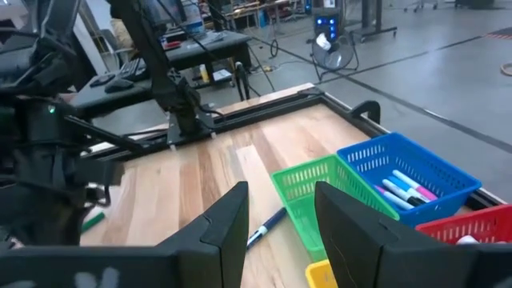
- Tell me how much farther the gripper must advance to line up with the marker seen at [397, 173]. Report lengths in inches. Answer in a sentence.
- Depth-wise, along the approach, the marker seen at [397, 173] lies in front of the fingers by 11.0 inches.
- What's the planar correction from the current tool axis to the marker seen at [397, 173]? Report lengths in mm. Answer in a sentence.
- The alignment correction needed for the marker seen at [397, 173] in the tool frame is 215 millimetres to the right and 133 millimetres down.
